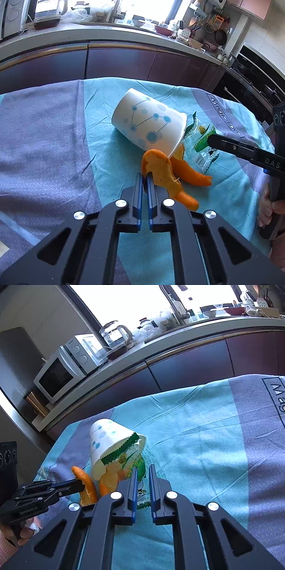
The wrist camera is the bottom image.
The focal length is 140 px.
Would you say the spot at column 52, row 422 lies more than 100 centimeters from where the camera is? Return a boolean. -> False
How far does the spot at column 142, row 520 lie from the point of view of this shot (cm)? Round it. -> 12 centimeters.
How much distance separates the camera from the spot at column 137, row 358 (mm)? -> 457 millimeters.
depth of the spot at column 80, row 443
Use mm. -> 312 millimeters.
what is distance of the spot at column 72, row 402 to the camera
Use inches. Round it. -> 23 inches.
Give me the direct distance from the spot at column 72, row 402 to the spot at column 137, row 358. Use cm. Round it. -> 36 centimeters.
